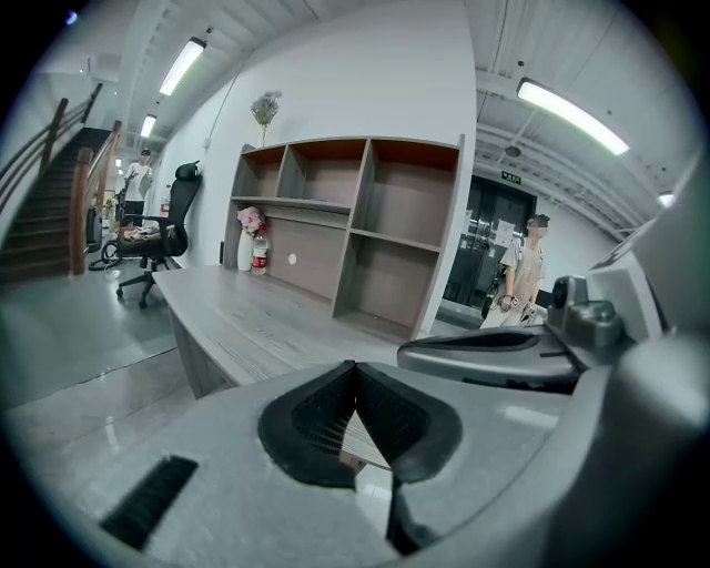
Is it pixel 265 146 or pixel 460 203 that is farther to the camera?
pixel 265 146

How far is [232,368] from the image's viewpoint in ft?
0.765

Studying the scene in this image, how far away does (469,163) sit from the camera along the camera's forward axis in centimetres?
41.9

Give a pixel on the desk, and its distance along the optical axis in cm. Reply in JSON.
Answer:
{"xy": [244, 315], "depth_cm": 39.6}

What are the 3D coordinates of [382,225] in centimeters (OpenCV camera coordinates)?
(9.1, -19.1, 55.1)

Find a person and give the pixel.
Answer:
(521, 277)

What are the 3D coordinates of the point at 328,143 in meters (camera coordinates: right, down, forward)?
(-0.087, -0.451, 0.452)

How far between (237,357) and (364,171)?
0.540 m

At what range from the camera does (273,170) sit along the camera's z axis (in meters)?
0.658

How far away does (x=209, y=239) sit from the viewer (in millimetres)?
1002

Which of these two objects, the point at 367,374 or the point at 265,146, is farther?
the point at 265,146

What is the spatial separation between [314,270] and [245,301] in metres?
0.288

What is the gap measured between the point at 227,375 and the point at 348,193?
0.626 m

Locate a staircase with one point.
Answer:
(43, 211)

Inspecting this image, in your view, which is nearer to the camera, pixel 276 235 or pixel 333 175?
pixel 333 175

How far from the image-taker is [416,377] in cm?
8.1

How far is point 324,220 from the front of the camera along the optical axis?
600mm

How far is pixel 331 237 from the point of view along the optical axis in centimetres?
62.0

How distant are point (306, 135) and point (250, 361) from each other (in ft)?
2.876

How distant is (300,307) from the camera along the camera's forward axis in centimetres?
52.5
